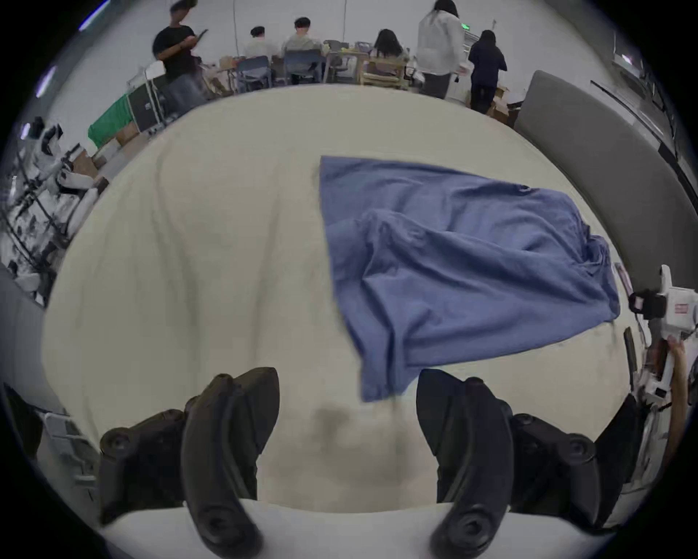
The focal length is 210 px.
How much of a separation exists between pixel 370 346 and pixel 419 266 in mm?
103

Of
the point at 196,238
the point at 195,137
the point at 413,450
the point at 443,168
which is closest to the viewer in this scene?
the point at 413,450

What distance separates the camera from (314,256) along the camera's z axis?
21.0 centimetres

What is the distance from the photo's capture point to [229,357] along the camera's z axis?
0.511 ft

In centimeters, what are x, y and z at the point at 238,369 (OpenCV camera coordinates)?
(-9.6, 7.7, 15.2)

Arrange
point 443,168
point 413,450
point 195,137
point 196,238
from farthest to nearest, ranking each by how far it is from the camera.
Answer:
point 195,137 → point 443,168 → point 196,238 → point 413,450

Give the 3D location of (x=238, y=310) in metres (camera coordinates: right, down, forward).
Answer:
(-0.105, 0.028, 0.177)

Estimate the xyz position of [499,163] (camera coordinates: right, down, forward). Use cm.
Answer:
(39.5, -30.9, 39.2)

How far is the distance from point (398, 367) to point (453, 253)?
0.143m

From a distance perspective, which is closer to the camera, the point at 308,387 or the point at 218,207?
the point at 308,387

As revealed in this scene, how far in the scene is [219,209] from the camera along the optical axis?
9.47 inches

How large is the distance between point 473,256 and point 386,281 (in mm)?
114

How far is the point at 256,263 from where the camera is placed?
0.202 meters

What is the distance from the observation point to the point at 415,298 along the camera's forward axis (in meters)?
0.197

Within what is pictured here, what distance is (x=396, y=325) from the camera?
0.176 metres

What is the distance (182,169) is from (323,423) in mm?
514

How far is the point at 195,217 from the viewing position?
234 mm

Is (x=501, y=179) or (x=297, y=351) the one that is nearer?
(x=297, y=351)

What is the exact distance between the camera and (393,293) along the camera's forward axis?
19.6cm

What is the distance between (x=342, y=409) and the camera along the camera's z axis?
14.8 cm

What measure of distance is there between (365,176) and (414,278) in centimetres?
17.1

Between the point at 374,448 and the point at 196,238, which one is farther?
the point at 196,238

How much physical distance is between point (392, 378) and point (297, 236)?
17.4 centimetres
